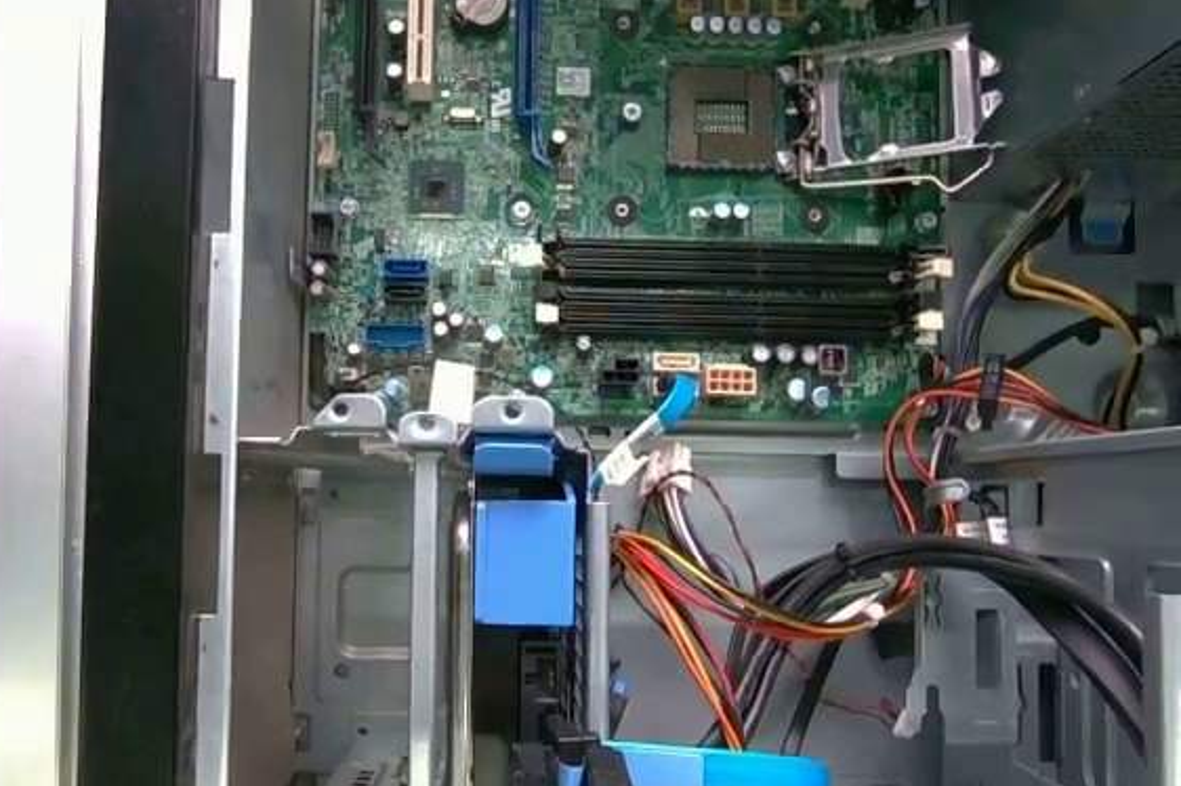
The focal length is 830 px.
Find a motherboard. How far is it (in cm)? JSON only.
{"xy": [572, 200], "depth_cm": 32.4}
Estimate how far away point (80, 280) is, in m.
0.338
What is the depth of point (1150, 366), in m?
0.330
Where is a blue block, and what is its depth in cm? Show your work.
Location: (524, 536)
Opposite edges: (523, 624), (526, 500)
Size in pixels = √((526 − 523)² + (624 − 500)²) = 124 px
Physical size ≈ 2.6 cm
Distance = focal length × physical size / size in pixels = 830 × 2.6 / 124 = 17.4 cm
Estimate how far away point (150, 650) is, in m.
0.159
